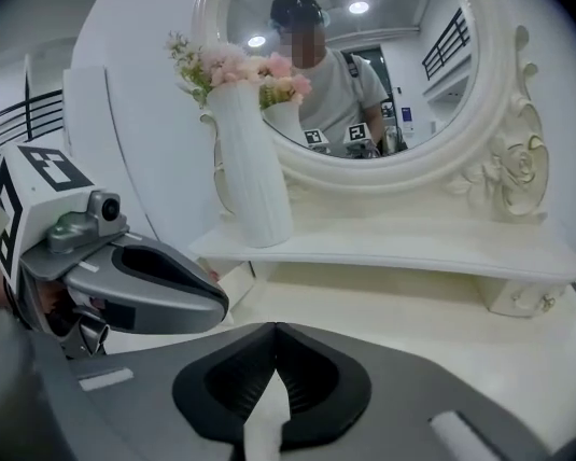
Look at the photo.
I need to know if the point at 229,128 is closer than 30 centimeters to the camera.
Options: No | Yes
Yes
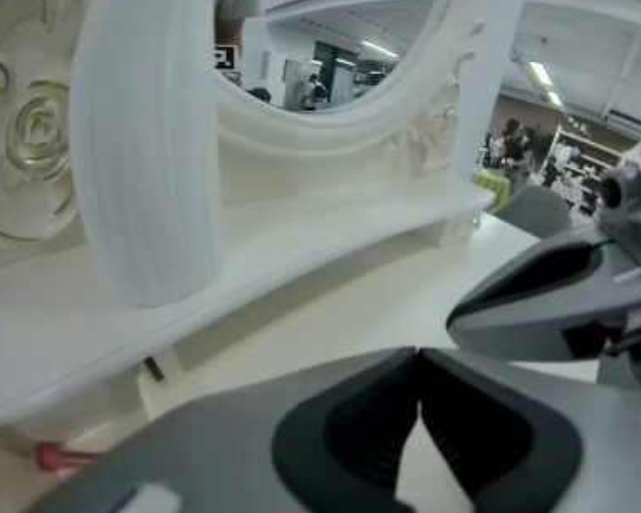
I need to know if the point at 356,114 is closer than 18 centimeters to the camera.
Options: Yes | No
No
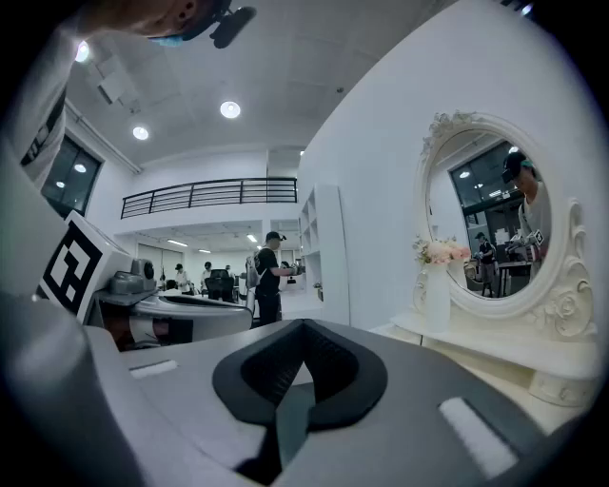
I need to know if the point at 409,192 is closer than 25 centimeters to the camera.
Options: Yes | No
No
